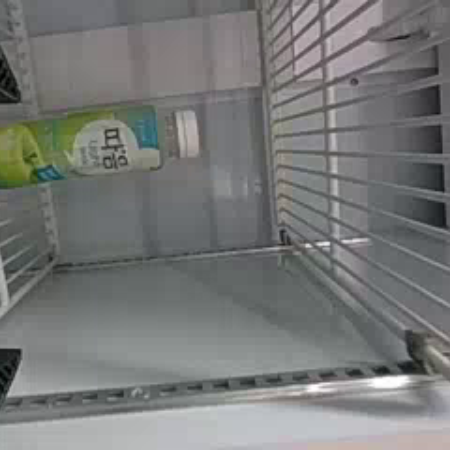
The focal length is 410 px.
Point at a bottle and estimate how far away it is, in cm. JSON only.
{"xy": [122, 139], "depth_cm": 32.8}
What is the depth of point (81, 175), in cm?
34.2
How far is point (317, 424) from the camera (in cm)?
18.5
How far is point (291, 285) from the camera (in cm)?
36.2
